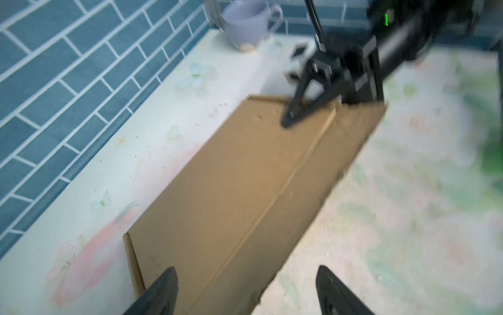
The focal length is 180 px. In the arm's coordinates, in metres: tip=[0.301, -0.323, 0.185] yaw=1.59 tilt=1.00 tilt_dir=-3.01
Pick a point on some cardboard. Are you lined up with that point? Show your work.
Cardboard: pixel (226, 222)
Going straight down, the gripper lands at: (265, 279)
Offset right in the picture ≈ -0.031 m
Offset up in the picture ≈ 0.048 m
Picture right, in the arm's axes = (cos(yaw), sin(yaw)) = (cos(1.59), sin(1.59)) = (-0.019, 1.000)
Picture up, in the arm's axes = (-sin(yaw), cos(yaw)) = (-1.000, -0.019)
Move = offset right × picture right + offset up × picture up = -0.031 × (-0.019, 1.000) + 0.048 × (-1.000, -0.019) = (-0.047, -0.032) m
Target = tip + move = (0.301, -0.323) + (-0.047, -0.032) = (0.254, -0.355) m
Distance to move = √((-0.047)² + (-0.032)²) = 0.057 m
Lined up (within 0.02 m)? 0.057 ≥ 0.02, so no
